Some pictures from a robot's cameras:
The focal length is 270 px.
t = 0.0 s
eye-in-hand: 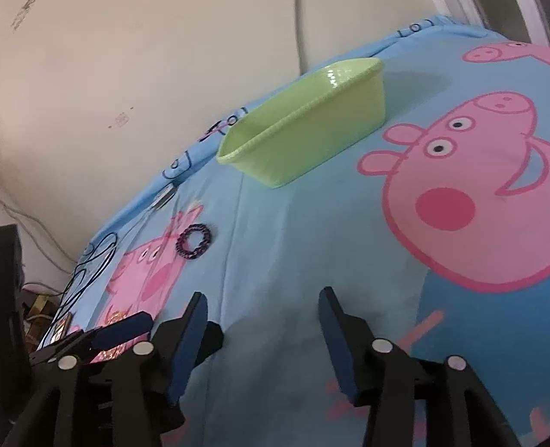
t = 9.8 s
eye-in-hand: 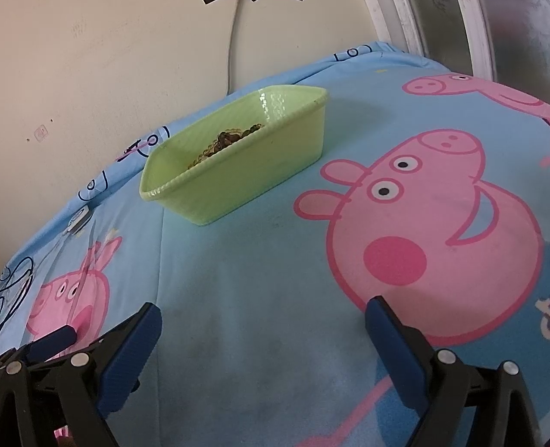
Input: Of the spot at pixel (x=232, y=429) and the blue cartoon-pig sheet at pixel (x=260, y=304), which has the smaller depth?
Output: From the camera's viewpoint, the closer of the spot at pixel (x=232, y=429) and the blue cartoon-pig sheet at pixel (x=260, y=304) is the spot at pixel (x=232, y=429).
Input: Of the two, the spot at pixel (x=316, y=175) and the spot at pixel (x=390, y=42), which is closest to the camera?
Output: Between the spot at pixel (x=316, y=175) and the spot at pixel (x=390, y=42), the lens is nearest to the spot at pixel (x=316, y=175).
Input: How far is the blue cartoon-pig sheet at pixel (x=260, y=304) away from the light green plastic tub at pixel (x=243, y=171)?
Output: The distance from the blue cartoon-pig sheet at pixel (x=260, y=304) to the light green plastic tub at pixel (x=243, y=171) is 0.099 m.
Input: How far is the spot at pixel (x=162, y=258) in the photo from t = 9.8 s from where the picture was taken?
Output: The range from the camera to the spot at pixel (x=162, y=258) in the photo from t = 9.8 s is 0.211 m.
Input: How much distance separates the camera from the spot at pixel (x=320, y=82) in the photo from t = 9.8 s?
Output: The distance from the camera to the spot at pixel (x=320, y=82) in the photo from t = 9.8 s is 0.420 m.
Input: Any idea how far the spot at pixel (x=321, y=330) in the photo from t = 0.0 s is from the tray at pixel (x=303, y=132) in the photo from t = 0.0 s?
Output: The vector from the spot at pixel (x=321, y=330) in the photo from t = 0.0 s to the tray at pixel (x=303, y=132) in the photo from t = 0.0 s has a length of 0.148 m.
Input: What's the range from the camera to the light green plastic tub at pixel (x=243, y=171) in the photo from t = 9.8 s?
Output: Relative to the camera, the light green plastic tub at pixel (x=243, y=171) in the photo from t = 9.8 s sits at a depth of 0.192 m.
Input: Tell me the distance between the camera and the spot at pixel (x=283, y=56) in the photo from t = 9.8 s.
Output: The image puts the spot at pixel (x=283, y=56) in the photo from t = 9.8 s at a depth of 0.454 m.
